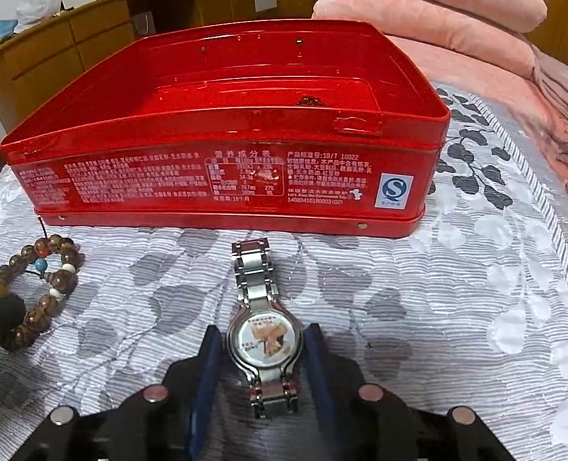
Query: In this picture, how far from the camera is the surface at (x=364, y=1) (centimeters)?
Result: 64.6 cm.
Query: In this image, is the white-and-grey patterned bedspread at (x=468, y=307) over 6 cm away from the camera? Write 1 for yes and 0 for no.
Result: 1
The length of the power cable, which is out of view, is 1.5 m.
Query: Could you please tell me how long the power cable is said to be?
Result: The power cable is said to be 1.5 m long.
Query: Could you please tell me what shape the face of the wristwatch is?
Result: The face of the wristwatch is round.
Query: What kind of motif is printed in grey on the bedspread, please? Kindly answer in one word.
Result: Leaves
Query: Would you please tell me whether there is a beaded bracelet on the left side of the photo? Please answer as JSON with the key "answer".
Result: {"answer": "yes"}
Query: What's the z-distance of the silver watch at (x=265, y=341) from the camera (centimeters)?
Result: 11.5 cm.
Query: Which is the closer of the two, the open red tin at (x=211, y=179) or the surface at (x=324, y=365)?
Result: The surface at (x=324, y=365).
